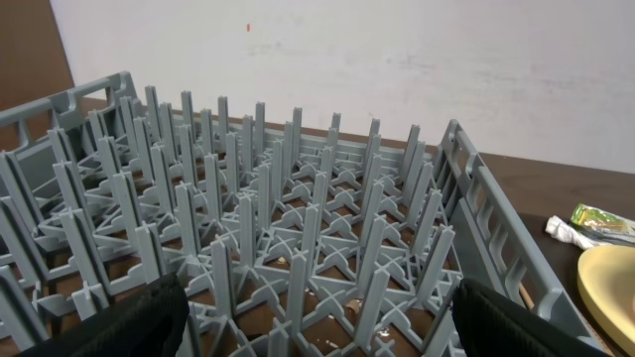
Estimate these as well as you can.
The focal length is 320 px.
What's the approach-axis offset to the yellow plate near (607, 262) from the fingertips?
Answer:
about 20.5 cm
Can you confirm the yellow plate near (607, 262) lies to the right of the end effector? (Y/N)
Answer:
Y
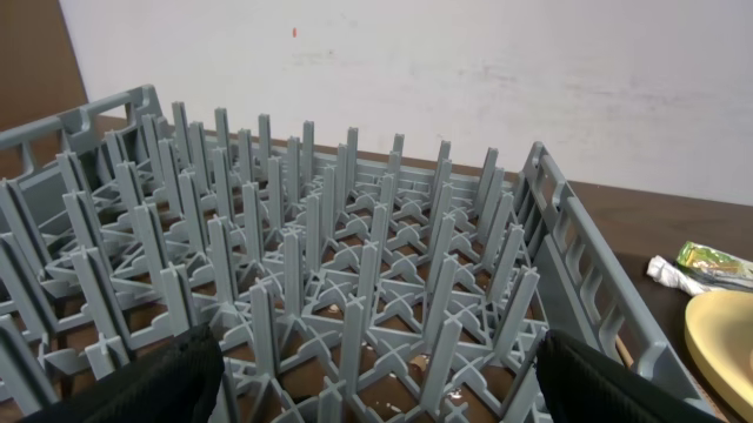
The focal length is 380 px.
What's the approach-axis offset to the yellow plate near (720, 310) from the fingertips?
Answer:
about 20.5 cm
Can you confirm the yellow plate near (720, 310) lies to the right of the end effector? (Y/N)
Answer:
Y
